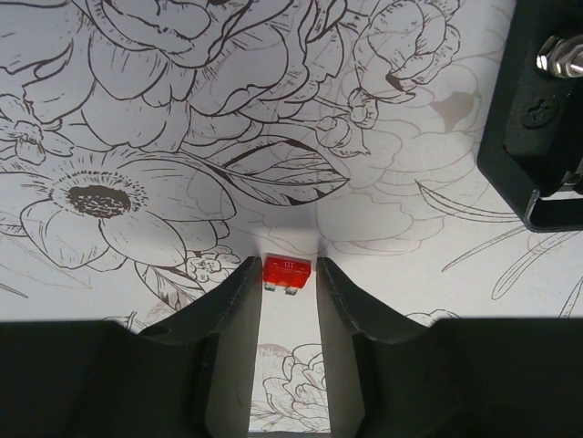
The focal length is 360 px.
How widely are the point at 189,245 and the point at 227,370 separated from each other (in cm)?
7.1

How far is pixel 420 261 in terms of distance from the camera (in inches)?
5.95

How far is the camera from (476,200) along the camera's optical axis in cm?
13.3

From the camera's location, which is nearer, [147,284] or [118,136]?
[118,136]

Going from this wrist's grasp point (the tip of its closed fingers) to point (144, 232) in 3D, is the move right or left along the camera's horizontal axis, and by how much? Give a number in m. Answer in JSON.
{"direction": "left", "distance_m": 0.053}

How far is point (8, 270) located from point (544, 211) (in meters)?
0.206

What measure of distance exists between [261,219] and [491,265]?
10.0 cm

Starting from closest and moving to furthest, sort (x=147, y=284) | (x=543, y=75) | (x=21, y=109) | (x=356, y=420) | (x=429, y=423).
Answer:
(x=429, y=423), (x=356, y=420), (x=543, y=75), (x=21, y=109), (x=147, y=284)

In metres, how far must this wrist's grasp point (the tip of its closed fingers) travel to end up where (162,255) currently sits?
0.048

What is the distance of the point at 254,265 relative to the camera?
13.5 cm

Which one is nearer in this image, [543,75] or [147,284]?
[543,75]

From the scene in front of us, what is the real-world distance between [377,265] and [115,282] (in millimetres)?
117

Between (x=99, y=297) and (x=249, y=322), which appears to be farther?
(x=99, y=297)

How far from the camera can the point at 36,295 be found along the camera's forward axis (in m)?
0.165

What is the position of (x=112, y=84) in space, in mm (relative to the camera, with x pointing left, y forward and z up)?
(55, 109, 42)

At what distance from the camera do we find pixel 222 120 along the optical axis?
0.116 metres

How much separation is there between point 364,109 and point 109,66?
3.11 inches

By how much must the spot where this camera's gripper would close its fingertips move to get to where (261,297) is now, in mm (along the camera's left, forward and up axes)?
(7, 11, -17)

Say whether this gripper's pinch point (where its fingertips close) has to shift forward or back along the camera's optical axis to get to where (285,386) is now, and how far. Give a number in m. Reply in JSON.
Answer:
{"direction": "forward", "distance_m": 0.061}

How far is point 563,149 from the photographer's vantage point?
0.322 feet

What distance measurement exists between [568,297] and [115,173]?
203 mm

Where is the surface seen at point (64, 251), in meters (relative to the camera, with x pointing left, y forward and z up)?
(0.096, 0.149, -0.013)

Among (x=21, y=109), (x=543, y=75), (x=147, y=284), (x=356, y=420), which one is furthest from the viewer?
(x=147, y=284)

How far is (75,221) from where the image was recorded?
0.140m

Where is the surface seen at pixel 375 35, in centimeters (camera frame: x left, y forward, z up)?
(-2.4, 10.1, 5.3)

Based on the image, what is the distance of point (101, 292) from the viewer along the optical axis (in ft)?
0.537

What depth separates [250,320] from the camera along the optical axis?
4.91 inches
